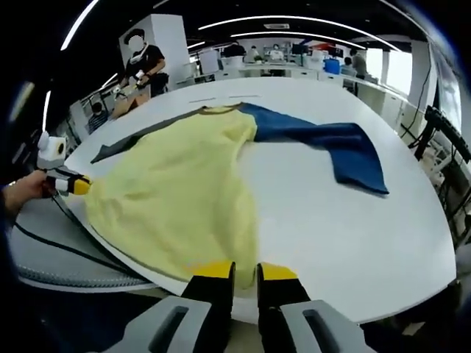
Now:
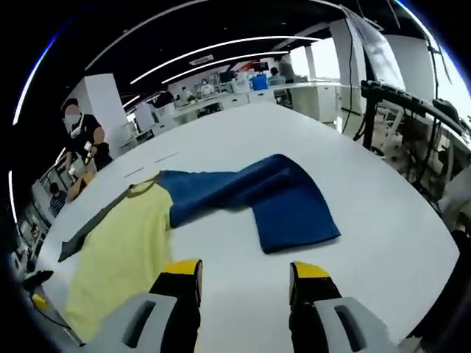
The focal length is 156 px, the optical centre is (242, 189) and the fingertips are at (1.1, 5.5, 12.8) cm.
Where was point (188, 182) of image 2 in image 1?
[271, 115]
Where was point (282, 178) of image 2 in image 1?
[355, 141]
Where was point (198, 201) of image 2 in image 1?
[283, 129]
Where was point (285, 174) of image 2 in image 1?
[358, 139]
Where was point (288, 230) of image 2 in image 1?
[355, 174]
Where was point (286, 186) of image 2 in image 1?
[356, 148]
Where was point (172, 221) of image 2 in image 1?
[255, 137]
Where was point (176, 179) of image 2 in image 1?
[259, 111]
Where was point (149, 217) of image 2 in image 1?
[226, 130]
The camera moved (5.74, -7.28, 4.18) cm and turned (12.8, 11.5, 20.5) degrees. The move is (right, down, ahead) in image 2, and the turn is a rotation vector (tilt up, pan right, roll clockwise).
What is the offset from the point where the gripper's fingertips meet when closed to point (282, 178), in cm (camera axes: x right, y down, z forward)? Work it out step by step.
In image 1: (355, 141)
Lens distortion: too large to triangulate
Estimated depth ~ 22.1 cm
Right of the camera ~ 5.9 cm
Down from the camera ~ -1.7 cm
Offset = (right, down, depth) - fingertips = (5.9, -1.7, 22.1) - (1.1, 5.5, 12.8) = (4.8, -7.2, 9.3) cm
Between the fingers? no
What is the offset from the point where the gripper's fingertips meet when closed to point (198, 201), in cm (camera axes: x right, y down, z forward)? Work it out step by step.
In image 1: (283, 129)
Lens distortion: too large to triangulate
Estimated depth ~ 23.1 cm
Right of the camera ~ -6.7 cm
Down from the camera ~ 1.7 cm
Offset = (right, down, depth) - fingertips = (-6.7, 1.7, 23.1) - (1.1, 5.5, 12.8) = (-7.8, -3.8, 10.3) cm
Between the fingers? no
